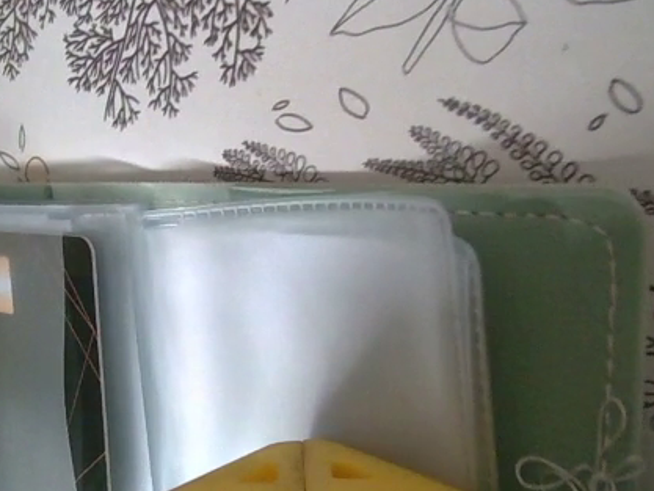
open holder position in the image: (543,316)
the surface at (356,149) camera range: 88 millimeters
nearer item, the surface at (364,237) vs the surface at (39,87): The surface at (364,237)
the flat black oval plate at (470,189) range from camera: Flat black oval plate not found
